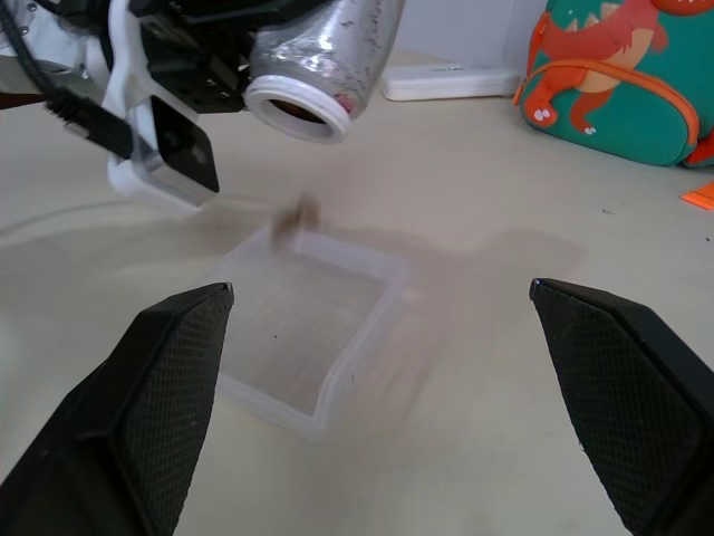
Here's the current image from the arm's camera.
1. Does the spot at pixel [28, 56] sit beyond the 0.23 m mark from the camera? Write 1 for yes and 0 for no.
0
2. How far off is the spot at pixel [28, 56] from the spot at pixel [653, 340]?
0.204 m
3. How far into the scene is the spot at pixel [653, 340], counting from the camera?
0.068 m
4. What's the distance from my viewpoint to the spot at pixel [151, 433]?
0.062 m
5. Estimate depth: the spot at pixel [710, 132].
0.436 m
6. Please determine whether the spot at pixel [411, 398] is closer to the camera than the spot at pixel [356, 76]. Write 1 for yes and 0 for no.
0
